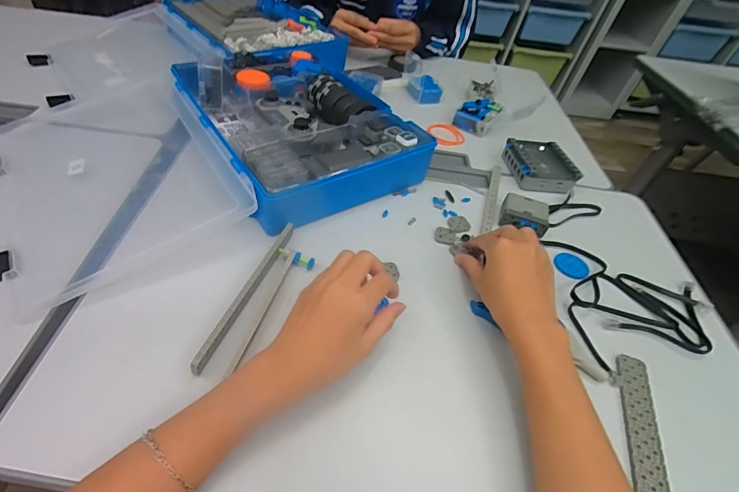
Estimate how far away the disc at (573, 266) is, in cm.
48.6
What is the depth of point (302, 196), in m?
0.560
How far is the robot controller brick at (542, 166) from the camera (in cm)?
60.4
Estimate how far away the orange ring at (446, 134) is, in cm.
69.1
